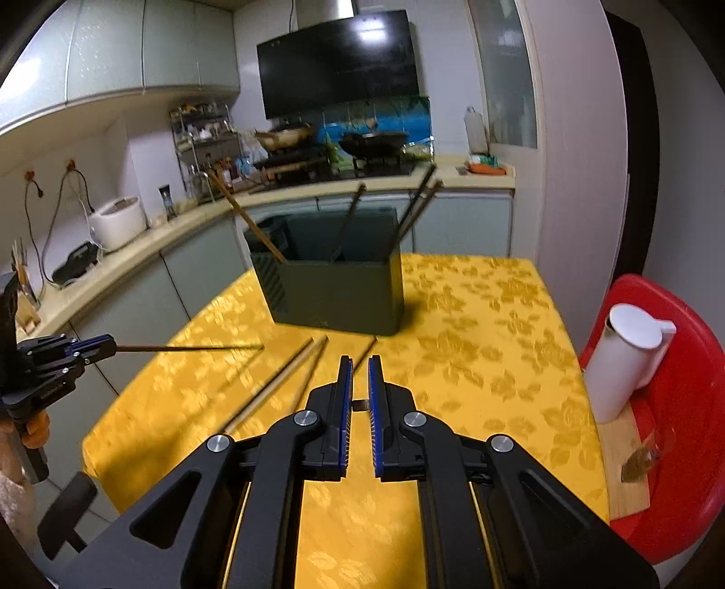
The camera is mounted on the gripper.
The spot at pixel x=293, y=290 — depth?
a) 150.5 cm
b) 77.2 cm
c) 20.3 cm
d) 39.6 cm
d
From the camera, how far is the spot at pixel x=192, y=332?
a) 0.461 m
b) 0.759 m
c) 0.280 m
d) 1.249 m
a
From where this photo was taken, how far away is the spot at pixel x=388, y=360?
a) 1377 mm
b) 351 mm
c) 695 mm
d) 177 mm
b
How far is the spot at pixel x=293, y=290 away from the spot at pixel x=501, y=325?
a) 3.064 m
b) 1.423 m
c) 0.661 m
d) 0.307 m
d
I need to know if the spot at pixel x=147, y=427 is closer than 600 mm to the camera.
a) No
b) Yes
b
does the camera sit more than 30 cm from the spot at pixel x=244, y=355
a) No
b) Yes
b
